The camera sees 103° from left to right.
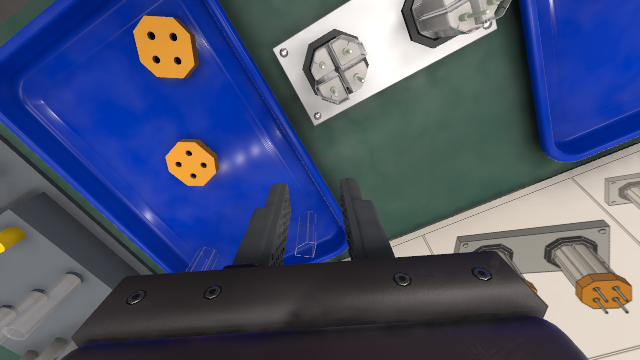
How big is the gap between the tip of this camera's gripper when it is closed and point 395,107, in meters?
0.12

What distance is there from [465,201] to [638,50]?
179 mm

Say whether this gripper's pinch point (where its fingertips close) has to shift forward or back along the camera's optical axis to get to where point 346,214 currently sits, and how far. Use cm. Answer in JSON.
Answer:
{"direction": "back", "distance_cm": 3.6}

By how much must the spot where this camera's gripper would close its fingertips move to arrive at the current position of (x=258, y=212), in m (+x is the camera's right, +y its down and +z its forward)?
(-0.027, 0.007, -0.035)

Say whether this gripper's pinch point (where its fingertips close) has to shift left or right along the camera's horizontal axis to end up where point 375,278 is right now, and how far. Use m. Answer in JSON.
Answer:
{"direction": "right", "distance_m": 0.018}

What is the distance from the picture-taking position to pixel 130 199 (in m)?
0.27

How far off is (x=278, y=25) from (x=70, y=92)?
0.615 feet

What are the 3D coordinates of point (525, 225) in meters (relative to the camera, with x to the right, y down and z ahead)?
(0.199, 0.044, 0.249)

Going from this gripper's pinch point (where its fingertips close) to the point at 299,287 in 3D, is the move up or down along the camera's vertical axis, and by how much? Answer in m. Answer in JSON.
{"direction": "down", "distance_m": 0.019}

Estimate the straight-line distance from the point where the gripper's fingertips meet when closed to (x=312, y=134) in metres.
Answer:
0.09

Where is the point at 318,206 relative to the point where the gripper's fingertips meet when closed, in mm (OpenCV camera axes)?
(2, 19, 110)

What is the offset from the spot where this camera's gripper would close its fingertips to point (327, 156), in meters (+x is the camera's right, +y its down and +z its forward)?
(0.011, -0.032, 0.088)

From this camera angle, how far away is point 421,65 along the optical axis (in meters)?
0.21

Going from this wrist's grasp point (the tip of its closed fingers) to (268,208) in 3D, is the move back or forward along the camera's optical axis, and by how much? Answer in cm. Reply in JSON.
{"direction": "back", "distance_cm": 3.3}

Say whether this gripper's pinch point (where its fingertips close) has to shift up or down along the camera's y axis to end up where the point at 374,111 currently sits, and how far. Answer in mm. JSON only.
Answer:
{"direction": "up", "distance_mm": 71}

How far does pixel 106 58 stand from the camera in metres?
0.21

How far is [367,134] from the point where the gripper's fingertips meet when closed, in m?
0.11

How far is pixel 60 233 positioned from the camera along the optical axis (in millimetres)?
257

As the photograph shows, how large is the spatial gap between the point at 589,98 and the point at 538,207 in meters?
0.10

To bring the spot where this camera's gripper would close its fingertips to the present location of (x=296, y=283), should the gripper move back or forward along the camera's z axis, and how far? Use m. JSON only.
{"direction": "back", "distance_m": 0.094}
